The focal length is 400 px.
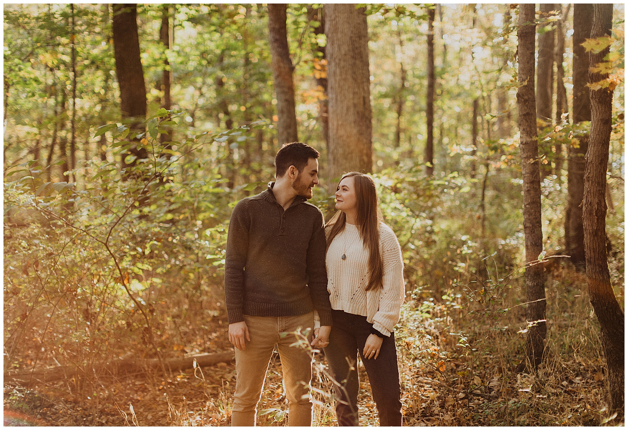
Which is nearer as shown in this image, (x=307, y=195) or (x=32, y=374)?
(x=307, y=195)

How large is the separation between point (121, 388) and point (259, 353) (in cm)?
251

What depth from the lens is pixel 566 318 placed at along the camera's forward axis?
4.88 m

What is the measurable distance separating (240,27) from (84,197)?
622cm

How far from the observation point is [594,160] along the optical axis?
324cm

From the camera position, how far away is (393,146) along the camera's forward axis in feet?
78.5

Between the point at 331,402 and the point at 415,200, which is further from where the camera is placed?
the point at 415,200

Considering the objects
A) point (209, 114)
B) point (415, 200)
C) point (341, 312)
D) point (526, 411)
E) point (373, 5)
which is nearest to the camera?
point (341, 312)

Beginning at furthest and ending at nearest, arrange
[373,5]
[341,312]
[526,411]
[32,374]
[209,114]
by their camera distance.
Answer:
[209,114] > [373,5] > [32,374] > [526,411] > [341,312]

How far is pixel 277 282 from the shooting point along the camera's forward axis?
2750 millimetres

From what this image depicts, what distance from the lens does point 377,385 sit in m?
2.65

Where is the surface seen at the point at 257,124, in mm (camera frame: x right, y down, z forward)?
(-598, -955, 4234)

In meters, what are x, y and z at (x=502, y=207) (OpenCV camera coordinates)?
(5.45, -0.21, 11.58)

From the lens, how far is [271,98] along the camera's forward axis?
13898 millimetres

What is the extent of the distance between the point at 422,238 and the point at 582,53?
3.87 m

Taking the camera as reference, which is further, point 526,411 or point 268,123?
point 268,123

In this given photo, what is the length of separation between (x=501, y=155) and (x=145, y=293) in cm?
606

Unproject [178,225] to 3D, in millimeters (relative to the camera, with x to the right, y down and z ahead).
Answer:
(-1810, 147, 5375)

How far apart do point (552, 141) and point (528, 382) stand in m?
2.87

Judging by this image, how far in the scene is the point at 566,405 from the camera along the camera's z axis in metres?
3.32

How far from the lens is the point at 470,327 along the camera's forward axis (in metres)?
4.55

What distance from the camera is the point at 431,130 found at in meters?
11.5

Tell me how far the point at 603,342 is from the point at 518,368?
972mm
